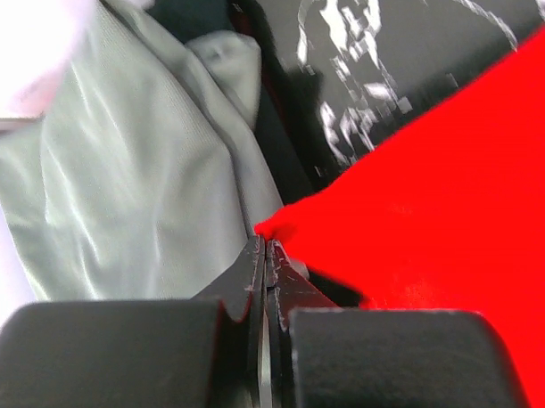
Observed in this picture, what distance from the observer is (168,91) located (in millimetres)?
165

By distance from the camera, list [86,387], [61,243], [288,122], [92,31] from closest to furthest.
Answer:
[86,387] → [92,31] → [288,122] → [61,243]

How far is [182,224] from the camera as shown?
0.186 metres

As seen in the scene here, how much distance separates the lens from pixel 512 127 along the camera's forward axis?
161 millimetres

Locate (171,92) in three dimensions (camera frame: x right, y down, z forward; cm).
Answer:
(-4.8, -5.3, 16.5)

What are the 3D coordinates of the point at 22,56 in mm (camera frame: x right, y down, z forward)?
(-173, -102, 238)

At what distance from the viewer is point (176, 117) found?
0.170 metres

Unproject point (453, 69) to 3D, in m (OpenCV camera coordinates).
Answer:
(0.094, -0.070, 0.178)

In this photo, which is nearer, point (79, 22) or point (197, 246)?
point (197, 246)

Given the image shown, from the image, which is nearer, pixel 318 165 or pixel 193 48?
pixel 193 48

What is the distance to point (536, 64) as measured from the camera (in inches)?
6.07

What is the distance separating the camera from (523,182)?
0.164m

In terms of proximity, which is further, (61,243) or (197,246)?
(61,243)

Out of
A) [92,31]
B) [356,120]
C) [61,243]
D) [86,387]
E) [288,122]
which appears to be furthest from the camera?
[61,243]

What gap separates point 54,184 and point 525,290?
28.9cm

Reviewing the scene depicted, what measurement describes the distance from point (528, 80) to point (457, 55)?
36 mm

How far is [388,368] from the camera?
0.099 feet

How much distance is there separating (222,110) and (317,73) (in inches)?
2.83

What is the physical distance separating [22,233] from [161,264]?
0.478ft

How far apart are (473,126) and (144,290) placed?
19.5cm

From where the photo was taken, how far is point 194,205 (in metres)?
0.181

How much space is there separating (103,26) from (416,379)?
18.2 centimetres

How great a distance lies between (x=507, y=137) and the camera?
16.3cm
